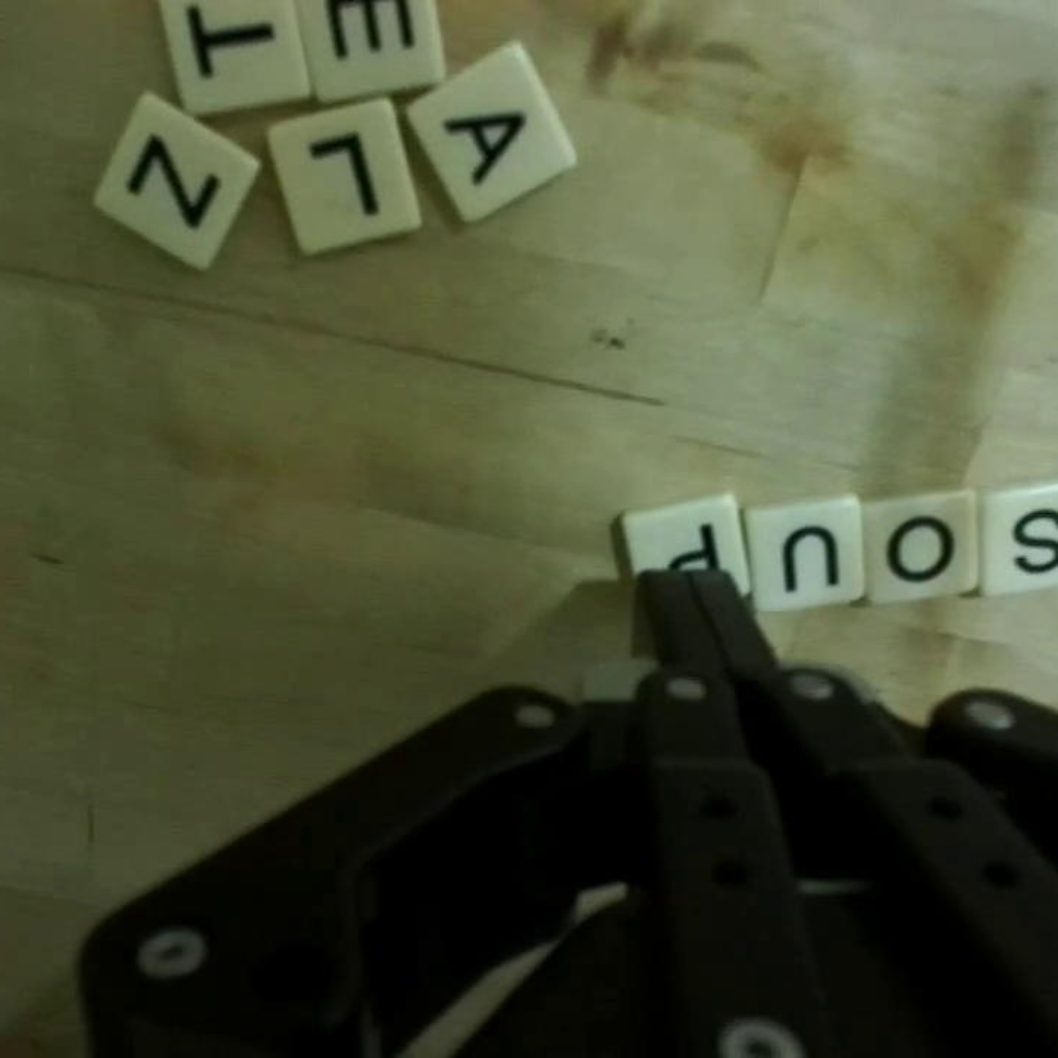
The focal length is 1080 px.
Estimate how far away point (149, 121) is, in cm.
15.4
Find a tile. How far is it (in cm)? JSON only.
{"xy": [485, 122], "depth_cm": 15.3}
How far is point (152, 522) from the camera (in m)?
0.180
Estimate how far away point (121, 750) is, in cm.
19.7
